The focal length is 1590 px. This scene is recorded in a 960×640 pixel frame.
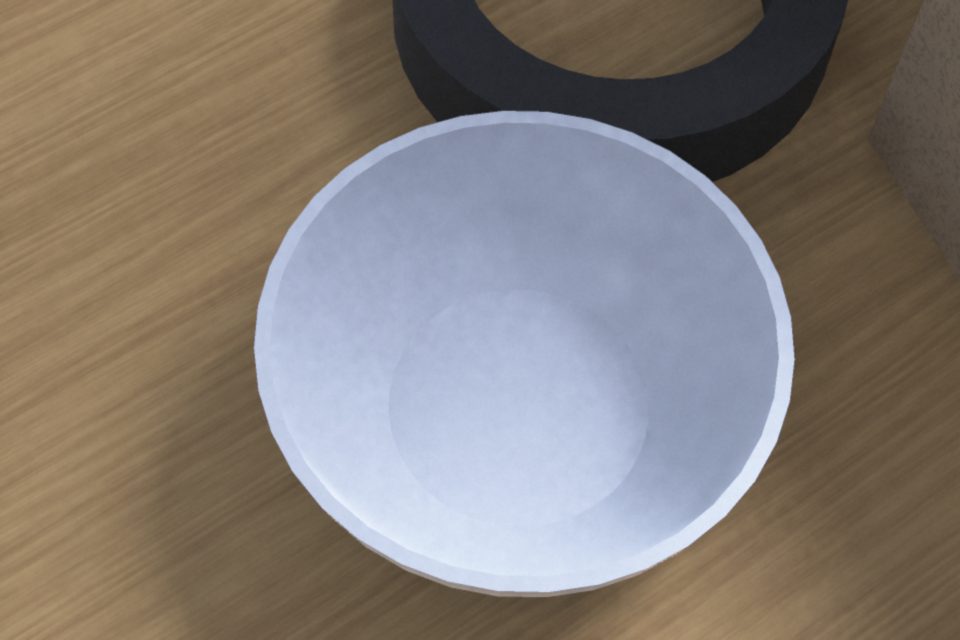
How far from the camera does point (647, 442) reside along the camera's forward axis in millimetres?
338

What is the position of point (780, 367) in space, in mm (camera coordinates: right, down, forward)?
(59, 9, 311)

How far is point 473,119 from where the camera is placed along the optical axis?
33.7cm

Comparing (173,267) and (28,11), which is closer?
(173,267)

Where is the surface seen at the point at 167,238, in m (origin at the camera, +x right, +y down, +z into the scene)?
(-0.072, -0.019, 0.366)

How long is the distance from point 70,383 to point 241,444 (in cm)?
4.1

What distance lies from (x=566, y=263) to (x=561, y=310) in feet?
0.034

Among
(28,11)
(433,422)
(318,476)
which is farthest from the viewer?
(28,11)

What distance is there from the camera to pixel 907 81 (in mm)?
352

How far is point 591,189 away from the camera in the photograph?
34.6 centimetres

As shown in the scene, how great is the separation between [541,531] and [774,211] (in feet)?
0.323

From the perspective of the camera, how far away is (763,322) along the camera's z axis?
1.054ft

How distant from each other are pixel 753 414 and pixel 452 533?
0.214 feet

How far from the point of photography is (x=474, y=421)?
341mm

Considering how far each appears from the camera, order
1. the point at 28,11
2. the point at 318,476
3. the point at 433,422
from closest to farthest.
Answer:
the point at 318,476 → the point at 433,422 → the point at 28,11

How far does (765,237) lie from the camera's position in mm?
368

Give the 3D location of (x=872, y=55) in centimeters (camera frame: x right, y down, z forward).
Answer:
(9.7, -6.5, 39.2)

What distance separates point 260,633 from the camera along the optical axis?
0.323 metres

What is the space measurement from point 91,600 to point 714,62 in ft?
0.588

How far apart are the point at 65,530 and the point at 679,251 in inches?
5.60

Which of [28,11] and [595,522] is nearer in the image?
[595,522]

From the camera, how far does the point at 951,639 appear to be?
1.064 ft

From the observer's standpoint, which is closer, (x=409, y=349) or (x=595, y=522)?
(x=595, y=522)
